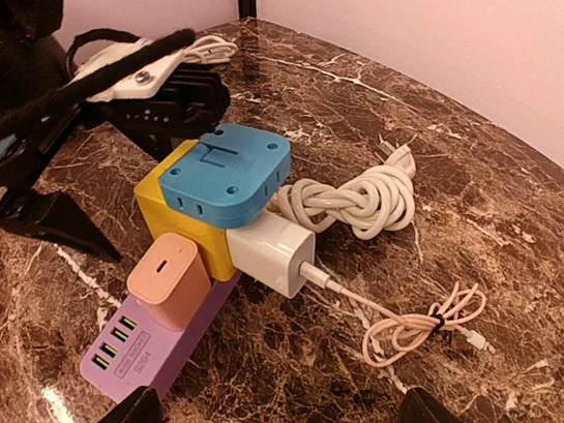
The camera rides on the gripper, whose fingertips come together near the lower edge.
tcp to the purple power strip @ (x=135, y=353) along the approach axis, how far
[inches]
Looks like 3.1 inches.
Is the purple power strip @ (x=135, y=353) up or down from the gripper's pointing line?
Shift down.
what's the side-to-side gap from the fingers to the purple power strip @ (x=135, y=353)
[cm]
Estimate: 8.8 centimetres left.
